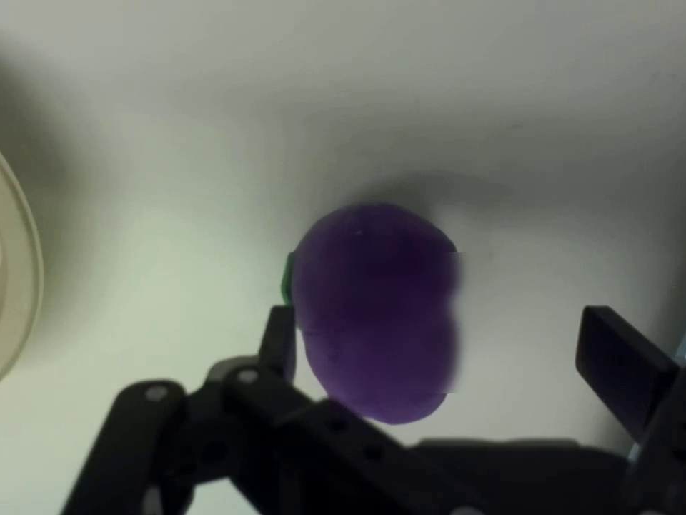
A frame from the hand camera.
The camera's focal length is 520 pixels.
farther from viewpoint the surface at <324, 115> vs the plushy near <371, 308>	surface at <324, 115>
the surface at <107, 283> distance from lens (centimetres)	24.1
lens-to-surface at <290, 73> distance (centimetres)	21.5
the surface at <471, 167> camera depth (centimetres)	22.8
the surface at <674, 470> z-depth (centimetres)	8.1
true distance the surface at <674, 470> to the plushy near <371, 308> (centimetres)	10.5
